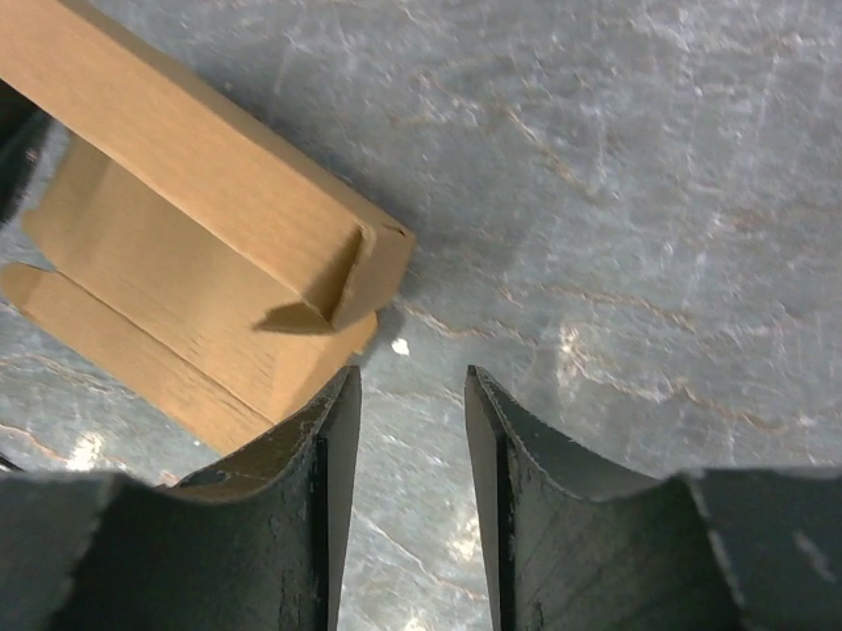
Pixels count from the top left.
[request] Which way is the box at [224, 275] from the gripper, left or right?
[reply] Left.
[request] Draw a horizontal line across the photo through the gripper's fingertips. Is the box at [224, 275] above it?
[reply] Yes.
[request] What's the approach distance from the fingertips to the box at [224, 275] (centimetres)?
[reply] Around 8.0 centimetres.
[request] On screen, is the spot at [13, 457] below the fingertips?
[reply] Yes.
